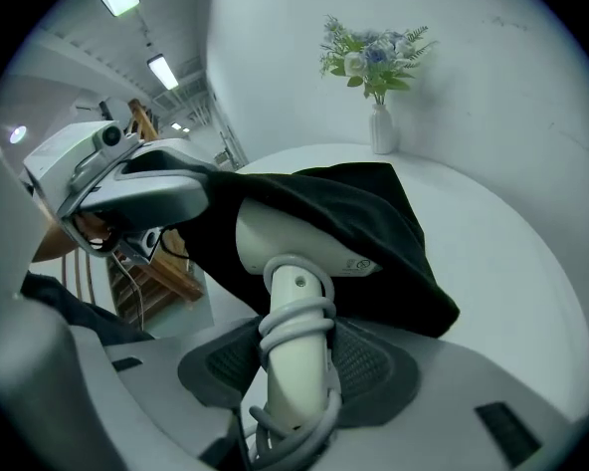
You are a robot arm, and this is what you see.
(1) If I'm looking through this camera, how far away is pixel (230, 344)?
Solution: 5.9 centimetres
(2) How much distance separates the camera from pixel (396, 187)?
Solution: 22.9 centimetres
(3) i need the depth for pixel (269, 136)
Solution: 116.2 centimetres
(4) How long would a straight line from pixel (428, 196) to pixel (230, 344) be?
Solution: 32.2 centimetres
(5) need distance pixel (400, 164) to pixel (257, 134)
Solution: 153.6 centimetres
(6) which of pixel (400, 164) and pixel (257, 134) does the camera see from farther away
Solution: pixel (257, 134)
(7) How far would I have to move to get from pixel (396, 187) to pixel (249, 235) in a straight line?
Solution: 26.0 centimetres
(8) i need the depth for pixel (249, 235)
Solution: 9.8 centimetres
